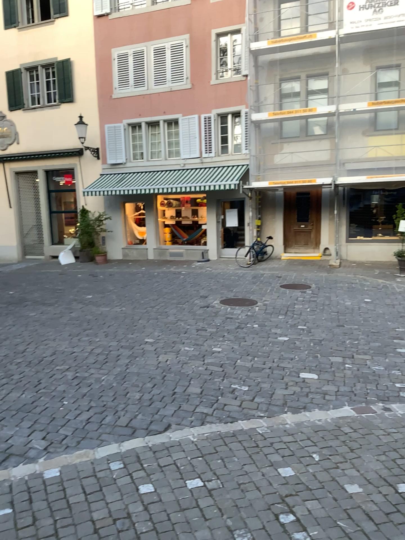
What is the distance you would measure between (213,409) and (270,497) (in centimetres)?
142

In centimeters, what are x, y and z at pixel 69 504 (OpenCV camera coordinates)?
(-86, 156, 293)

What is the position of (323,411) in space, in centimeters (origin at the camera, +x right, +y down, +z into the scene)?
(114, 138, 423)

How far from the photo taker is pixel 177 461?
3398 mm

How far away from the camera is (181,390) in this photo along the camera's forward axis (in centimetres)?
472

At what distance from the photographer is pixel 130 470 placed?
330 centimetres

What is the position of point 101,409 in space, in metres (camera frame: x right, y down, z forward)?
(-0.96, 1.38, 4.29)

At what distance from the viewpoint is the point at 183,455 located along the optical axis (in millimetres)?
3490

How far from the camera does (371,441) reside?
12.0ft

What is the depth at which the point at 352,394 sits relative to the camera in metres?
4.58

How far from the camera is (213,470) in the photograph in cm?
327

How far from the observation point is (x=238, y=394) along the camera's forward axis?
462cm

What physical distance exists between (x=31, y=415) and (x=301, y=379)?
9.18ft

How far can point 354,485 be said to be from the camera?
3064mm
